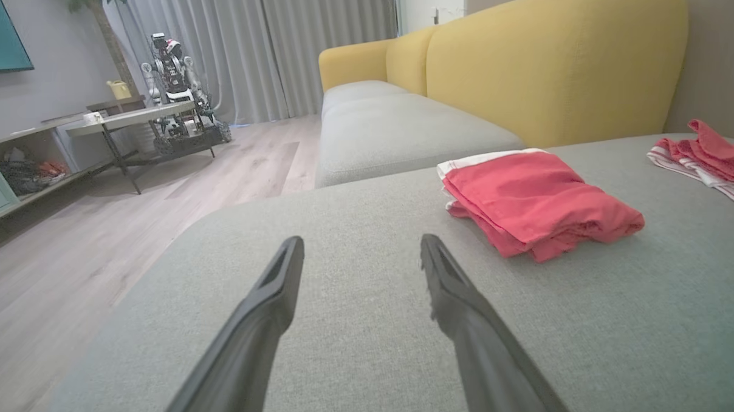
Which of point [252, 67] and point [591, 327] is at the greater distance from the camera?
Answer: Point [252, 67], I'd say.
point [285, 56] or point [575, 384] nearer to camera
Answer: Pretty sure it's point [575, 384].
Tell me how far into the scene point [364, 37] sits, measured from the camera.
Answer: 3.62 meters, roughly.
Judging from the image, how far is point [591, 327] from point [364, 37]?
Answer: Somewhere around 4.03 meters.
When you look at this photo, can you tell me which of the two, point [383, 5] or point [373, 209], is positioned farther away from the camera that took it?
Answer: Point [383, 5] is the more distant one.
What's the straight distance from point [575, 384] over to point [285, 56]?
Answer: Estimated: 4.06 meters.
